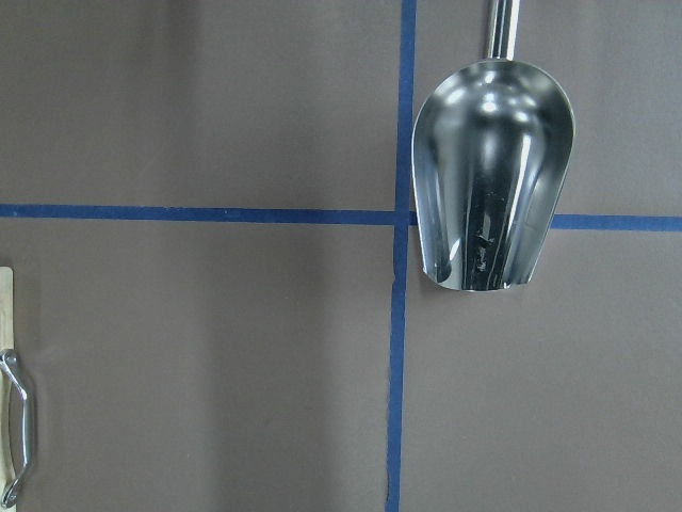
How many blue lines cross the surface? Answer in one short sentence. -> There are two blue lines.
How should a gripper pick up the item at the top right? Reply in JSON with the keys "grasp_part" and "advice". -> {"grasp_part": "handle", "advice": "Close firmly around the narrow handle and keep the item level while lifting, since the smooth metal may slip."}
Is it the case that the spot at (269, 272) lies farther from the camera than the spot at (423, 136)? True or false? -> True.
How far off is the spot at (512, 249) from whoever took this picture, in cm? -> 31.8
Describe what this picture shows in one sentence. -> A shiny metal scoop lies on a grey-brown surface marked with crossing blue lines, and a pale object with a curved metal handle is partly visible at the left edge.
The spot at (387, 435) is how far from the shiny steel scoop at pixel (490, 192), in cm? -> 18.5
